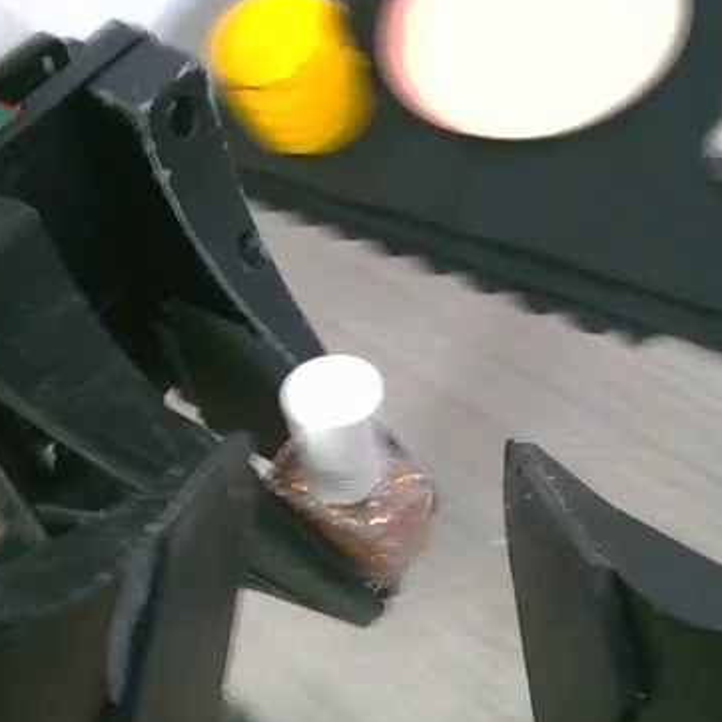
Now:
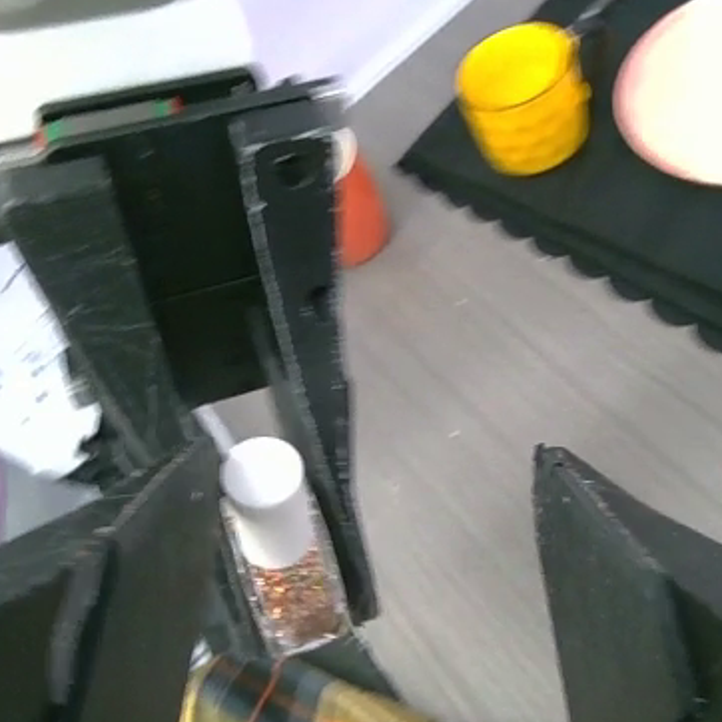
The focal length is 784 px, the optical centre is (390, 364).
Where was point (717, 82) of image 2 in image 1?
[485, 30]
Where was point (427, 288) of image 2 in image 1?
hidden
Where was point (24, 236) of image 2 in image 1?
moved
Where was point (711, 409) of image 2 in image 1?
[544, 375]
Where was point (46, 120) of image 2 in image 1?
moved
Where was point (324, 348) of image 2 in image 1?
moved
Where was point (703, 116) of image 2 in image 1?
[478, 68]
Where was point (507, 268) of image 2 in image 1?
[308, 259]
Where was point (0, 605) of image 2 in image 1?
on the gripper
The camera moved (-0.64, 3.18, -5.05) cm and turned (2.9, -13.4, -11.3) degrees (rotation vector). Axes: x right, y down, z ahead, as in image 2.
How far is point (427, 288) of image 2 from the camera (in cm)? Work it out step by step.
In image 1: hidden, so can't triangulate
Depth by eye ≈ 64.1 cm
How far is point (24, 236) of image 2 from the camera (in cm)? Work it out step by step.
In image 1: it moved, so can't triangulate
Depth by eye ≈ 15.2 cm
